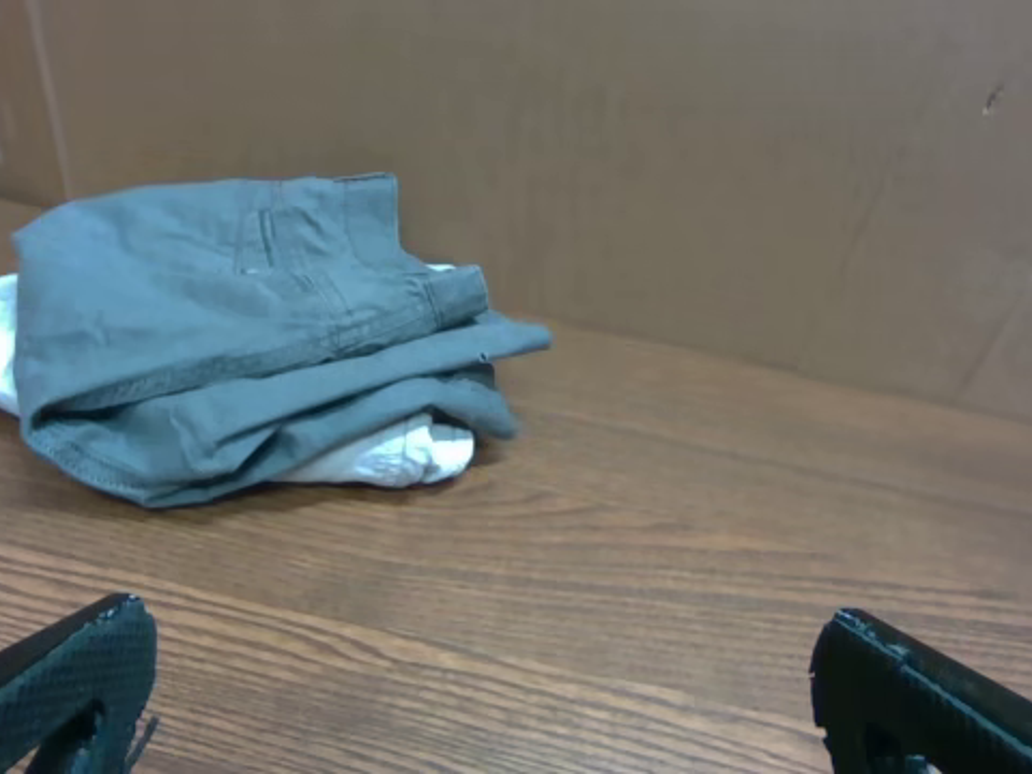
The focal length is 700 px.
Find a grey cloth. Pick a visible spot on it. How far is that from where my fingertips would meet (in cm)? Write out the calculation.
Where the fingertips would meet: pixel (483, 636), depth ≈ 9.5 cm
Grey cloth: pixel (241, 332), depth ≈ 36.5 cm
Ahead = object depth - fingertip depth = 36.5 - 9.5 = 27.0 cm
Right of the fingertips ≈ -12.9 cm
Down from the fingertips ≈ -6.4 cm
Straight-line distance = √(ahead² + right² + down²) = √(27.0² + (-12.9)² + (-6.4)²) = 30.6 cm
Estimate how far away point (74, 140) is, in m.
0.602
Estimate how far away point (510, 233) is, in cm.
58.8
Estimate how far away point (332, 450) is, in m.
0.346
